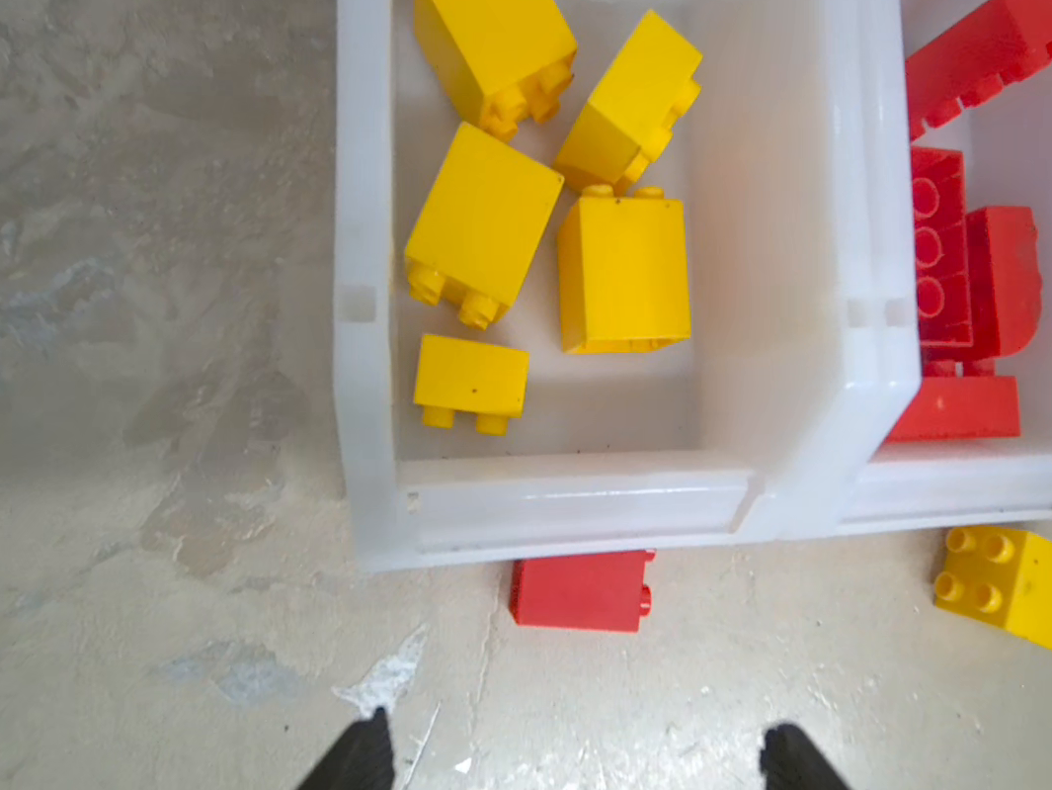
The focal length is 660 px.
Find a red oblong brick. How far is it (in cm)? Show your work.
Location: (580, 594)
Opposite edges: (512, 584), (649, 592)
Size in pixels = √((649 − 512)² + (592 − 584)²) = 137 px
Physical size ≈ 4.1 cm
Depth = focal length × physical size / size in pixels = 660 × 4.1 / 137 = 19.8 cm
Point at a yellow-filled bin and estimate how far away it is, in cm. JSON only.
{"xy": [367, 120], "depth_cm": 13.3}
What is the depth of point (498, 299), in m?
0.18
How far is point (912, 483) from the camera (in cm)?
19.2
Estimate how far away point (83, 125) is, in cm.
18.7
